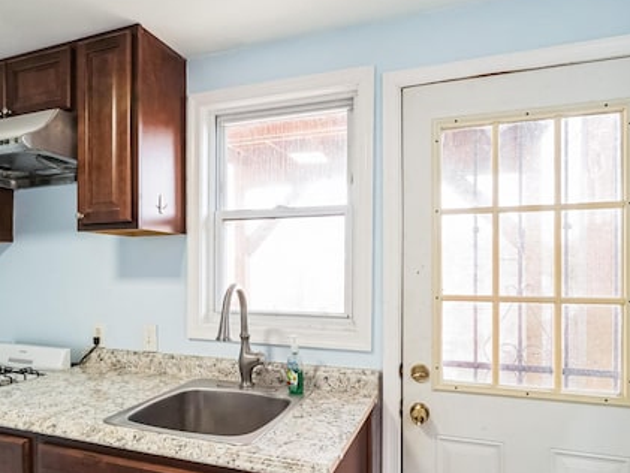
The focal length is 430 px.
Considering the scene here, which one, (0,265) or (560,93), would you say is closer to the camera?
(560,93)

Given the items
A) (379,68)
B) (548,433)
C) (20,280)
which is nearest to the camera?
(548,433)

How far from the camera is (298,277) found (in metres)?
1.80

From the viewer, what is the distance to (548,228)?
1.43 metres

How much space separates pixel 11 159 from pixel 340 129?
4.48 feet

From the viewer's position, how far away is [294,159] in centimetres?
183

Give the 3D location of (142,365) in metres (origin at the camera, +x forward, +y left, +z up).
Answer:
(1.89, 0.78, -0.59)

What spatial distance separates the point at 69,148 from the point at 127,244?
0.49m

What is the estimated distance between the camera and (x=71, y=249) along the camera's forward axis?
2083 mm

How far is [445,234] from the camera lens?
1.54 m

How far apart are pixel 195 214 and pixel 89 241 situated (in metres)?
0.63

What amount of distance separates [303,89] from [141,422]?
1.36m

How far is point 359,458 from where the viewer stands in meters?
1.42

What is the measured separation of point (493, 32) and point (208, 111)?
1.15m

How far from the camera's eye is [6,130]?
1578 mm

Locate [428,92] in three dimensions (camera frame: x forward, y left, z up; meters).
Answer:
(1.58, -0.41, 0.52)

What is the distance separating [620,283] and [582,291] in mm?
102

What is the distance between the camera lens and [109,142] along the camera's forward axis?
1627mm

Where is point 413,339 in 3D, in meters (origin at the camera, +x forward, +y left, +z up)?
(1.55, -0.35, -0.37)

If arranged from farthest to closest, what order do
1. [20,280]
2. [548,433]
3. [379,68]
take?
[20,280], [379,68], [548,433]

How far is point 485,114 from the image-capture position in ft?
4.94

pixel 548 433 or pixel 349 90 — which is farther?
pixel 349 90

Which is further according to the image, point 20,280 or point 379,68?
point 20,280
